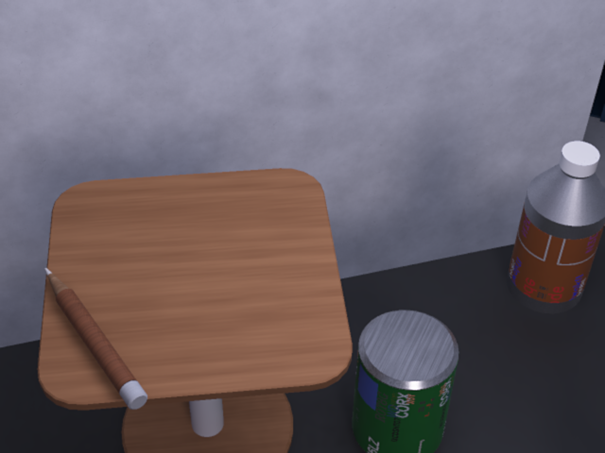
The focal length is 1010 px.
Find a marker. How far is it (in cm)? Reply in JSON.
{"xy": [98, 344], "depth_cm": 62.1}
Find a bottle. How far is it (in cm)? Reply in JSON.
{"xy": [559, 232], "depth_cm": 83.5}
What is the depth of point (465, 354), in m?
0.87
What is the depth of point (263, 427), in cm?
80.8
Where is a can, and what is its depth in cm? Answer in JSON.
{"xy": [404, 383], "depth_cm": 71.7}
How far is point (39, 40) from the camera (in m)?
1.04
